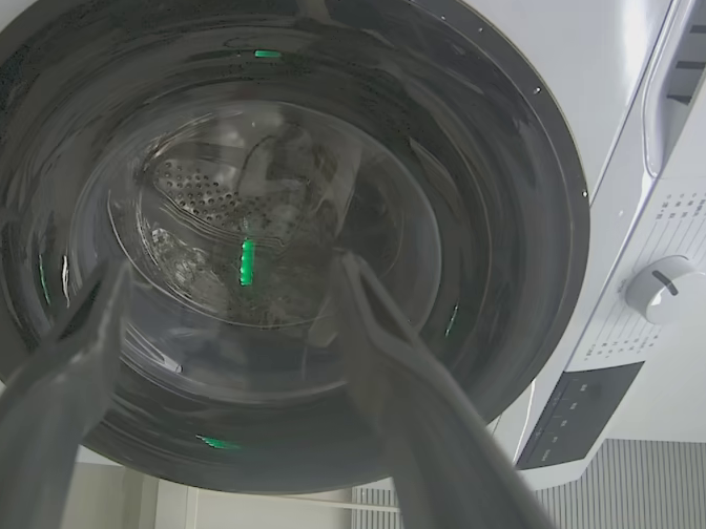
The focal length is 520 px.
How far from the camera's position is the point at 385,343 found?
82mm

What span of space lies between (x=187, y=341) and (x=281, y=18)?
331 millimetres

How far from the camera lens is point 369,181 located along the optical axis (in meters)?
0.419

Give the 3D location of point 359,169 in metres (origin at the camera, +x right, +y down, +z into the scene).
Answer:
(0.005, -0.075, 0.414)

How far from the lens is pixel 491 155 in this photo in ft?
1.195

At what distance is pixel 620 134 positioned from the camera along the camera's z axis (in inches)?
16.32

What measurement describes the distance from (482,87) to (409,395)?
0.298 metres

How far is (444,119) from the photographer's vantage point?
0.348 meters

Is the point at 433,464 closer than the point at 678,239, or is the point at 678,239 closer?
the point at 433,464

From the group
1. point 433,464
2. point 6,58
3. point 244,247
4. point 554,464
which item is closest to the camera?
point 433,464

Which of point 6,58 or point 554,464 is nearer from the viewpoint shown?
point 6,58

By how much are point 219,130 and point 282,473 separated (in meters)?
0.337

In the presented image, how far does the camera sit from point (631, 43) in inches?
14.77

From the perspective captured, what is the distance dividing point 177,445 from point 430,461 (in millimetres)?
488

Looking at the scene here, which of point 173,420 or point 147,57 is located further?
point 173,420

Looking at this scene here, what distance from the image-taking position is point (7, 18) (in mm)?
303

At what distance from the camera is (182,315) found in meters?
0.505

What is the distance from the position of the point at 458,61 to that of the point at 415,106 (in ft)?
0.120

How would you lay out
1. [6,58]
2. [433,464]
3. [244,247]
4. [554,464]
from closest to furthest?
[433,464] → [6,58] → [244,247] → [554,464]

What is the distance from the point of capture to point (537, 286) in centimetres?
42.4

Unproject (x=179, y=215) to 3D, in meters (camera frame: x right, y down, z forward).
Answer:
(-0.157, -0.045, 0.452)

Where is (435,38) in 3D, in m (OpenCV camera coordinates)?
(0.048, -0.134, 0.314)

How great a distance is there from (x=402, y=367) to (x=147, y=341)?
459 mm
